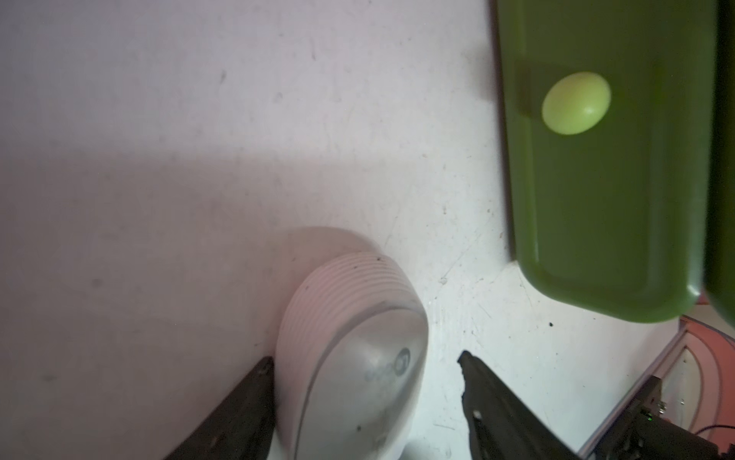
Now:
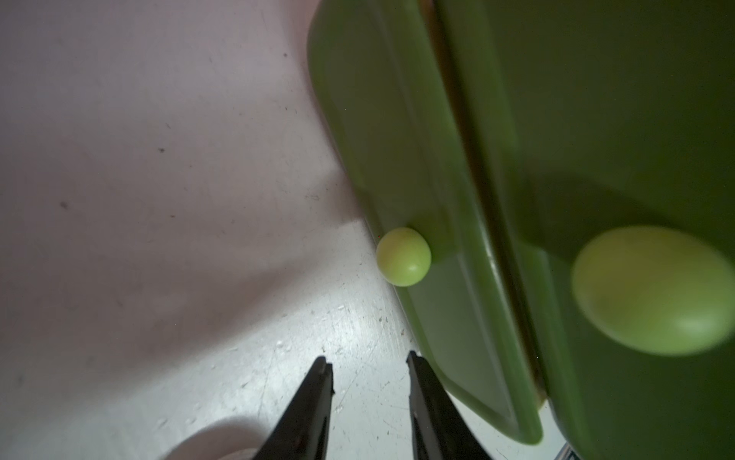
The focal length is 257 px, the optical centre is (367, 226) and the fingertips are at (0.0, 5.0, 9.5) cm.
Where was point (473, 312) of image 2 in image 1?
[650, 159]
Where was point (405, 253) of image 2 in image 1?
[583, 94]
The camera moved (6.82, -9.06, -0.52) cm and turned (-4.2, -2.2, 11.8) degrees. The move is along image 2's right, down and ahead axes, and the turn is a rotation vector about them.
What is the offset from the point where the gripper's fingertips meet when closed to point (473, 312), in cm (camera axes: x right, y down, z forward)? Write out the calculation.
Same point in image 1: (650, 159)
Lens distortion: small
With the camera's turn undone = (650, 159) rotated by (4.2, 2.2, -11.8) degrees = (659, 73)
Shift in y = 73 − 312 = -239 px
Pixels from centre = 73 − 226 = -153 px
Depth = (focal length × move down − pixels from centre × move ahead) / shift = (257 × (-9.06) − (-153) × (-0.52)) / (-239) = (-2328.42 − 79.56) / (-239) = -2407.98 / (-239) = 10.1 cm
Right of the camera ≈ 4.1 cm
Down from the camera ≈ 3.2 cm
Offset = (right, down, depth) − fingertips = (4.1, 3.2, 10.1) − (0.0, 5.0, 9.5) = (4.1, -1.8, 0.6) cm
Between the fingers? maybe
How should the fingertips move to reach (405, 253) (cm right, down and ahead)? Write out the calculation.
Same point in image 1: (583, 94)
Lens distortion: small
With the camera's turn undone = (583, 94) rotated by (4.2, 2.2, -11.8) degrees = (575, 18)
Shift in y = 18 − 253 = -235 px
Pixels from centre = 18 − 226 = -208 px
Depth = (focal length × move down − pixels from centre × move ahead) / shift = (257 × (-9.06) − (-208) × (-0.52)) / (-235) = (-2328.42 − 108.16) / (-235) = -2436.58 / (-235) = 10.4 cm
Right of the camera = (x − centre x) × depth / focal length = (405 − 367) × 10.4 / 257 = 1.5 cm
Down from the camera = (y − centre y) × depth / focal length = (253 − 226) × 10.4 / 257 = 1.1 cm
Offset = (right, down, depth) − fingertips = (1.5, 1.1, 10.4) − (0.0, 5.0, 9.5) = (1.5, -3.9, 0.9) cm
Between the fingers? no
